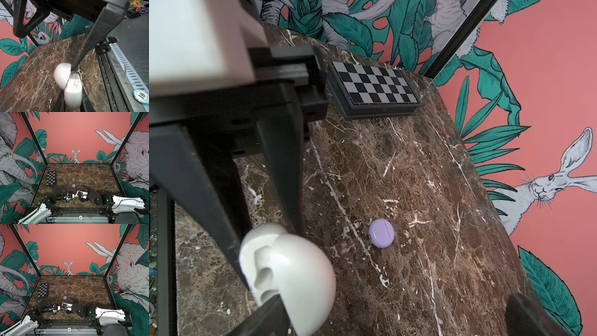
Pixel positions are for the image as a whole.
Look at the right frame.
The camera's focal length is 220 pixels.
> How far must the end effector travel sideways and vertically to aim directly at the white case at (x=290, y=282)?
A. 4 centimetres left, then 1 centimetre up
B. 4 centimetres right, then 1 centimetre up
A
